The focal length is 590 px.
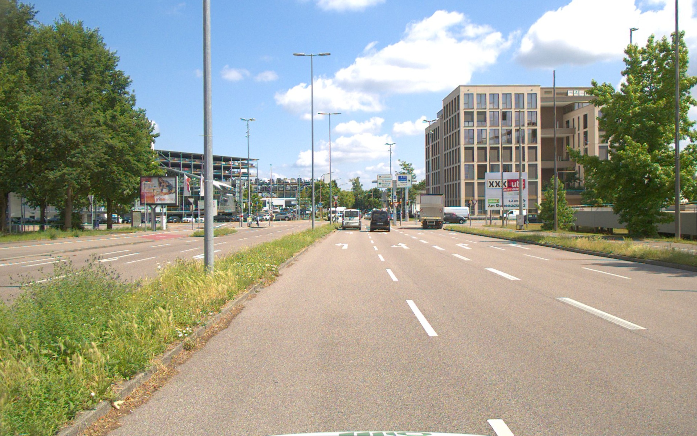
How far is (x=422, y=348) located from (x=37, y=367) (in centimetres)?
389

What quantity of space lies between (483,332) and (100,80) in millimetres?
55459

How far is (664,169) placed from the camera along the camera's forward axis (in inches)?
1164

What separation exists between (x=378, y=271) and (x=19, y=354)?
439 inches

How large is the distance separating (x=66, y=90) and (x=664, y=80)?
4244 cm

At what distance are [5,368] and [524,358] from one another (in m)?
5.03

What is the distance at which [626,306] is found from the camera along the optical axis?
9937 mm

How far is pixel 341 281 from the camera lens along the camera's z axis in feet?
44.5

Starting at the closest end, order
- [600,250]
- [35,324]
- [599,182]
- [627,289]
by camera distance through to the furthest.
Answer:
[35,324]
[627,289]
[600,250]
[599,182]

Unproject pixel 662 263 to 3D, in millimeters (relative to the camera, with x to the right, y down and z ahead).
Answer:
(9623, 1466, 18308)

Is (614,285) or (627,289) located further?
(614,285)

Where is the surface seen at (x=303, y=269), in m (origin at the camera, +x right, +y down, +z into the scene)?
(-1.44, 1.48, 16.74)

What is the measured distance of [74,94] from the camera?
47597 mm

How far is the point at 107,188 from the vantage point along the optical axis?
63825 millimetres

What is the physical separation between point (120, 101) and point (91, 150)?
1492cm

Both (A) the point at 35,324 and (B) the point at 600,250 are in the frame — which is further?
(B) the point at 600,250

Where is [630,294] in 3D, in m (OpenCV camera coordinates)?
(5.42, 1.49, 11.50)

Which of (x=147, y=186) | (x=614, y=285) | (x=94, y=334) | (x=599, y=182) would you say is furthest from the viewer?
(x=147, y=186)

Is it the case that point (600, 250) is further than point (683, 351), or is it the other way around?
point (600, 250)

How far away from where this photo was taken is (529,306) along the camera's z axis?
32.4ft

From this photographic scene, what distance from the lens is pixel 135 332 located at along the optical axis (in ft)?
19.8

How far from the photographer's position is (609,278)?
14.2m

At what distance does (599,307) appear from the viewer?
9837 millimetres
